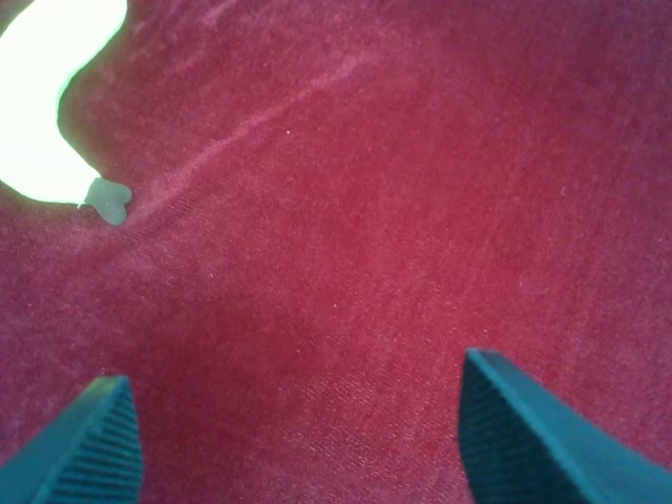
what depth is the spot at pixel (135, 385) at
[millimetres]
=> 350 mm
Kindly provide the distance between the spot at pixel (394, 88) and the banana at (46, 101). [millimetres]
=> 222 mm
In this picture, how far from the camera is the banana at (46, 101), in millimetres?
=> 411 mm
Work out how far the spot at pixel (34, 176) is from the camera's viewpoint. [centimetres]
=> 38 cm
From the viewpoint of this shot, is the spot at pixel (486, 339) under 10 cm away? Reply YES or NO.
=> NO
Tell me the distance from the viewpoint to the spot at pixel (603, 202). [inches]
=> 15 in
